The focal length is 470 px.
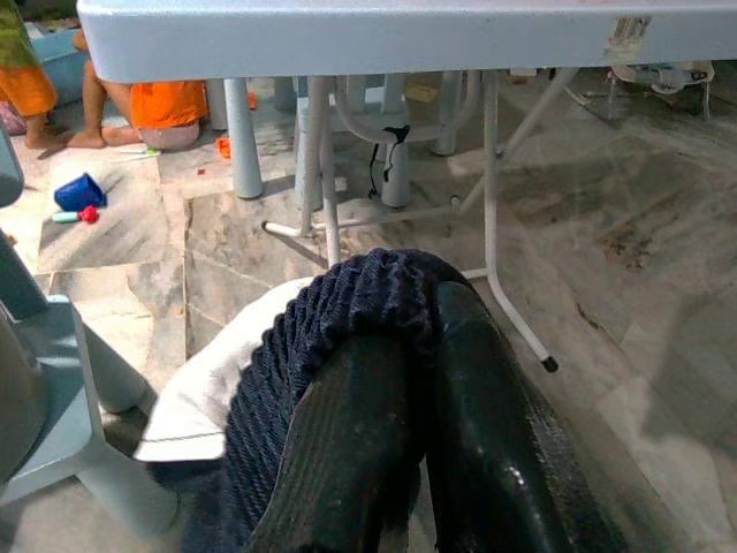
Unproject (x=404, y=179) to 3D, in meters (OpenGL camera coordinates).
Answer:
(0.105, 0.268, -1.374)

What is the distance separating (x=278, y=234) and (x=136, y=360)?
0.494m

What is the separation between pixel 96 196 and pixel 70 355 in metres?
0.842

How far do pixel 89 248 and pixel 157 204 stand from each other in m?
0.233

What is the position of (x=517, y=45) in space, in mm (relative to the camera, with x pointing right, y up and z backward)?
(112, 169, -350)

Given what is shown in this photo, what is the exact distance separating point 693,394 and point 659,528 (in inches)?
12.89

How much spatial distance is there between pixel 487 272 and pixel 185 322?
2.326ft

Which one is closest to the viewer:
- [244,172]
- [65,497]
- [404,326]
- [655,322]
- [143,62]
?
[404,326]

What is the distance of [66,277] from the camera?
118.4 cm

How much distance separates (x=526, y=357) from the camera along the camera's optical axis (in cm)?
106.7

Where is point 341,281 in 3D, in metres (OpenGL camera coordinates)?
(-0.005, -0.002, -0.082)

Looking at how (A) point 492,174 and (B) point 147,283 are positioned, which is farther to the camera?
(B) point 147,283

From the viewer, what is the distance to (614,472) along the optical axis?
2.950 ft

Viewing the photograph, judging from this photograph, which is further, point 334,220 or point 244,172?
point 244,172

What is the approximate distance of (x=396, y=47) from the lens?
33.1cm

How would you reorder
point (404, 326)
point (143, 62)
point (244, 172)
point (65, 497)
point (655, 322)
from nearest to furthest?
point (404, 326)
point (143, 62)
point (65, 497)
point (655, 322)
point (244, 172)

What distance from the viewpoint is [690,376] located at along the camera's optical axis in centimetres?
105.7

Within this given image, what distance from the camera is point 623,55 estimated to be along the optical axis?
0.380 meters

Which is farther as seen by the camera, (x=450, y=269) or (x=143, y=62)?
(x=143, y=62)

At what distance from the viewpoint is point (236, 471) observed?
0.339 ft

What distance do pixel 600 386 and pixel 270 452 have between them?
1.093 metres

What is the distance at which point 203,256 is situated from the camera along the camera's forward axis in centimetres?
125.3

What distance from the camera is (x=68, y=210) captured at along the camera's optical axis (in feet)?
4.382
